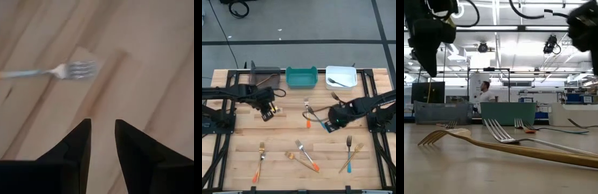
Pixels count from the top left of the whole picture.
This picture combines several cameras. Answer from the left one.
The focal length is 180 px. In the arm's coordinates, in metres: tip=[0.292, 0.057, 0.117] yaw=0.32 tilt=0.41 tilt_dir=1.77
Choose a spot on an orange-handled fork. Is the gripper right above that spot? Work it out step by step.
Orange-handled fork: at (29, 73)
Spot straight below the gripper: (93, 117)
Offset right in the picture: about -0.084 m
Offset up in the picture: about 0.059 m
Picture right, in the arm's axes = (cos(yaw), sin(yaw)) = (cos(0.32), sin(0.32)) = (0.949, 0.315)
Picture up, in the arm's axes = (-sin(yaw), cos(yaw)) = (-0.315, 0.949)
Move = offset right * picture right + offset up * picture up = -0.084 * (0.949, 0.315) + 0.059 * (-0.315, 0.949) = (-0.098, 0.030) m
Goal = tip + move = (0.292, 0.057) + (-0.098, 0.030) = (0.194, 0.087) m
Distance to move = sqrt((-0.098)^2 + 0.030^2) = 0.102 m
Lined up (within 0.02 m)? 0.102 >= 0.02, so no
